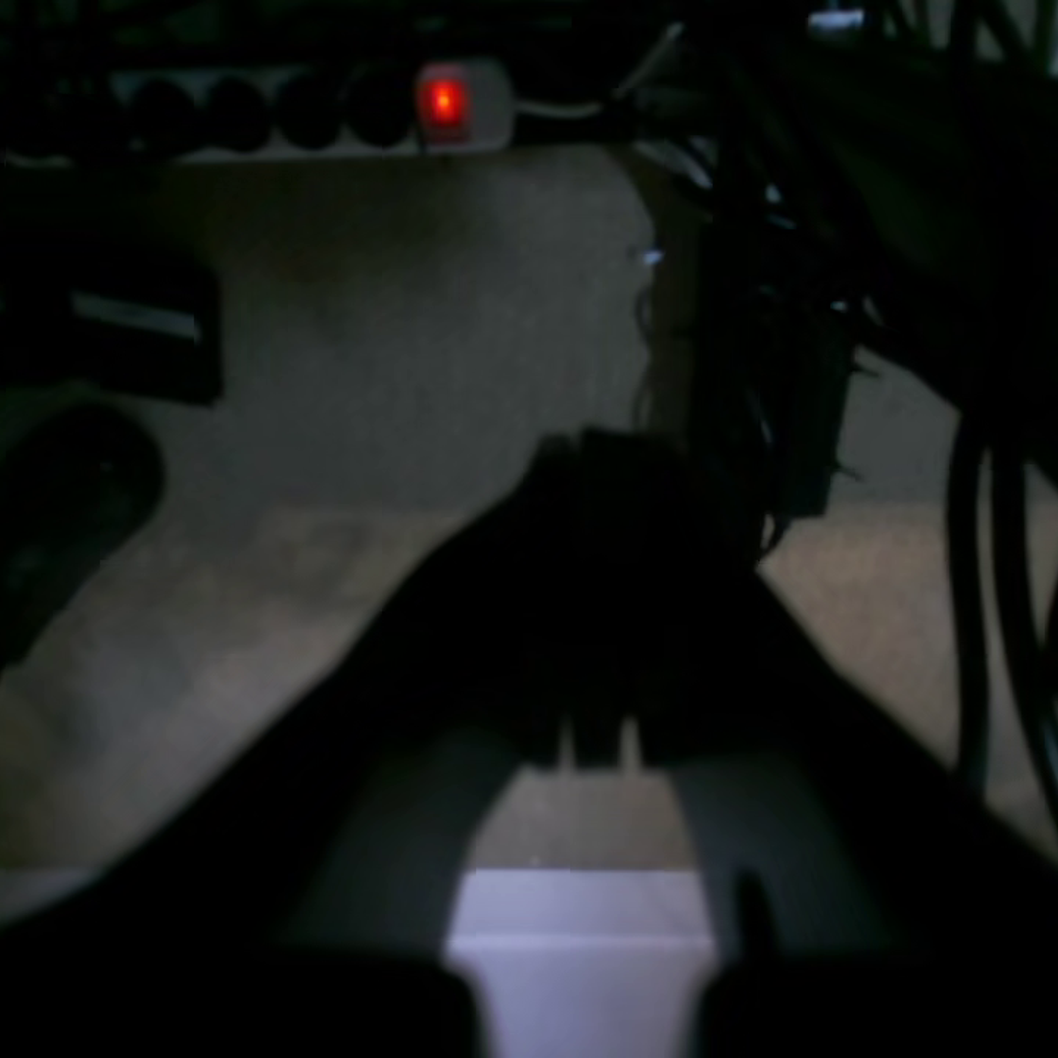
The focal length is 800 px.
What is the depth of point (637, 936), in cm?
110.2
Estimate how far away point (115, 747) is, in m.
0.955
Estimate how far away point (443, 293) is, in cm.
64.4
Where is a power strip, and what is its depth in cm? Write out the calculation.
Location: (321, 109)
Edge pixels: (123, 118), (515, 105)
Apparent size = √((515 - 123)² + (118 - 105)²) = 392 px
Physical size ≈ 23.4 cm
Depth = focal length × physical size / apparent size = 800 × 23.4 / 392 = 47.8 cm
